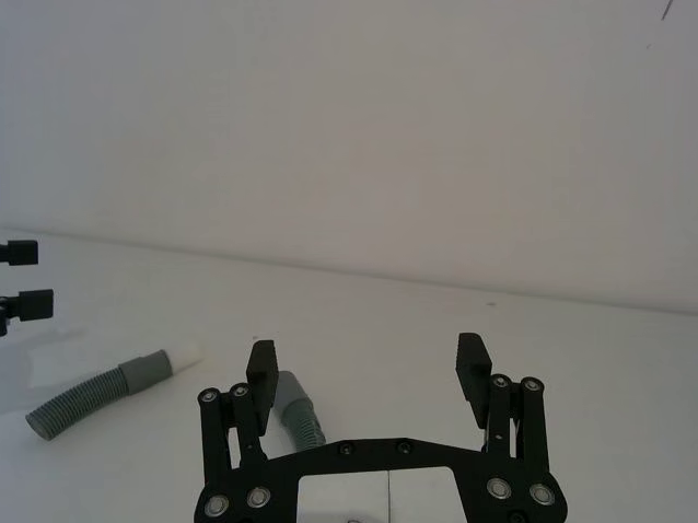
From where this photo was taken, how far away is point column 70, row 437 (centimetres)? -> That's 32.4 cm.
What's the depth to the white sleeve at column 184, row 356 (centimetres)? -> It's 40.0 cm away.
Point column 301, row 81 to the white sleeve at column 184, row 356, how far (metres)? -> It's about 0.309 m.
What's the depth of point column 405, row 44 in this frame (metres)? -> It's 0.430 m away.
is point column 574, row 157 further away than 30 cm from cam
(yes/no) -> yes
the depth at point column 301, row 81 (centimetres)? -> Roughly 46.6 cm from the viewpoint.
